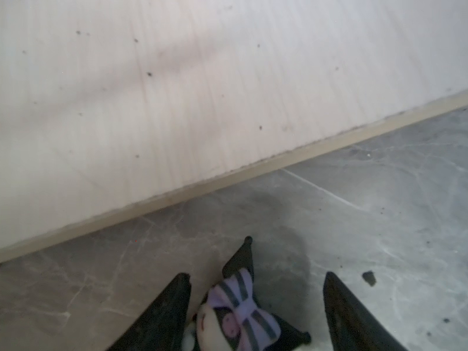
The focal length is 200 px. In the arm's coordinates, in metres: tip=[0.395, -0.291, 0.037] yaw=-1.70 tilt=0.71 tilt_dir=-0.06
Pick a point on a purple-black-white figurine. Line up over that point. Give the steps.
Purple-black-white figurine: at (241, 316)
Where the gripper would land: (255, 285)
Gap right in the image ≈ -0.005 m
Gap up in the image ≈ -0.008 m
Image right, in the arm's axes = (cos(yaw), sin(yaw)) = (cos(-1.70), sin(-1.70)) = (-0.129, -0.992)
Image up, in the arm's axes = (-sin(yaw), cos(yaw)) = (0.992, -0.129)
Move = gap right × image right + gap up × image up = -0.005 × (-0.129, -0.992) + (-0.008) × (0.992, -0.129) = (-0.007, 0.006) m
Target = tip + move = (0.395, -0.291) + (-0.007, 0.006) = (0.388, -0.285) m
Distance to move = √((-0.007)² + 0.006²) = 0.009 m
Lined up to begin with (within 0.02 m)? 0.009 < 0.02, so yes
